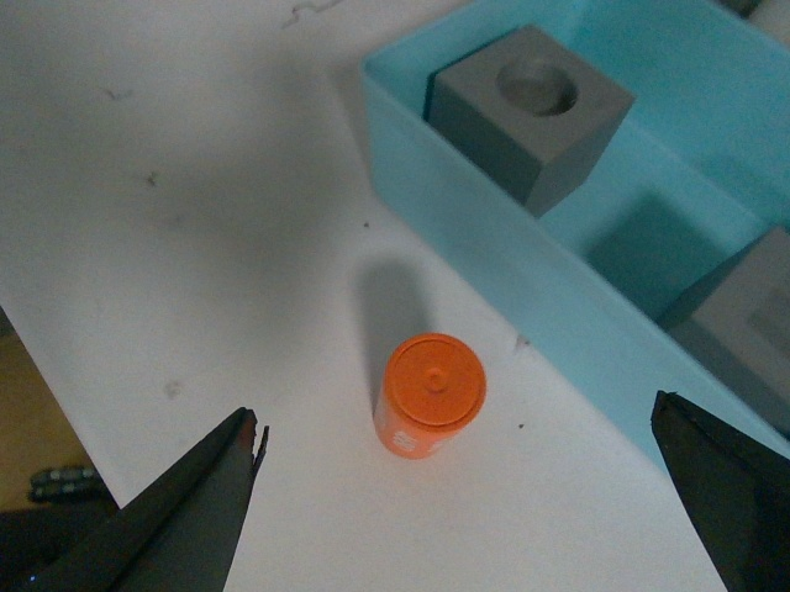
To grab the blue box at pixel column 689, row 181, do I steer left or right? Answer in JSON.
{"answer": "right"}
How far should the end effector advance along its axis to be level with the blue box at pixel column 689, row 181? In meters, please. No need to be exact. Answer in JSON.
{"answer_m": 0.30}
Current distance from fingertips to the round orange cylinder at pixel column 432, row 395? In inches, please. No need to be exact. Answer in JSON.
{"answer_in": 4}
